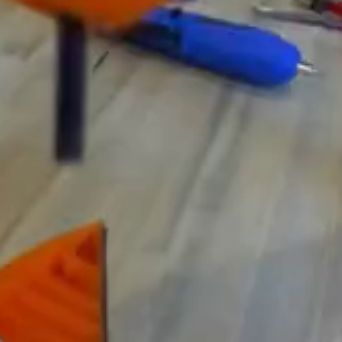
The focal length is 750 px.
Input: Guess how far point <171, 99> is from the lens. Answer in centimeters. Tell me briefly.
Output: Somewhere near 62.9 cm.
Input: please estimate depth for point <212, 326>
Answer in centimeters. Tell me briefly.
Output: Around 40.8 cm.
Input: distance from camera to point <50, 191> in centimeters? Answer in a sentence.
Output: It's about 48.8 cm away.
Input: What's the z-distance of point <217, 172> from the camera in centimeters? Tell me briefly.
Output: Looks like 54.4 cm.
Input: What's the range from the camera to point <62, 11> in centimeters? Tell me briefly.
Output: 9.9 cm, roughly.
Input: Of the two, point <175, 93> and point <72, 307>, which is closest to the camera? Tell me briefly.
Output: Point <72, 307>, I think.
Input: How long would a straight line from point <50, 191> to point <217, 172> be in centimeters? Tell me briefly.
Output: 12.7 cm
